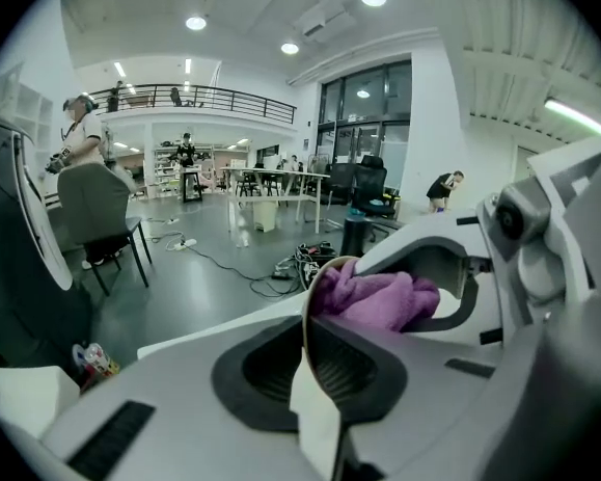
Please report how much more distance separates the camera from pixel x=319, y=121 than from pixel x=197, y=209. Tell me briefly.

In this image, pixel x=319, y=121 is behind pixel x=197, y=209 by roughly 2.15 m.

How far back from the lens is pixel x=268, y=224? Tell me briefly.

Relative to the camera, pixel x=268, y=224 sits at a depth of 1.82 m.

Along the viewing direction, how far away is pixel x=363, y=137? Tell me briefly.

The range from the camera to pixel x=363, y=137 is 3.69 m.

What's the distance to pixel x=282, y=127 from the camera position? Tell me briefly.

The estimated depth of pixel x=282, y=127 from the camera is 4.76 m.

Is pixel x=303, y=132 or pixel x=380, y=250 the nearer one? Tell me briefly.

The nearer to the camera, of pixel x=303, y=132 and pixel x=380, y=250, is pixel x=380, y=250.

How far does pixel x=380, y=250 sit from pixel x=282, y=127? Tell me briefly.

The Euclidean distance from pixel x=282, y=127 to pixel x=380, y=250 measures 6.18 m.

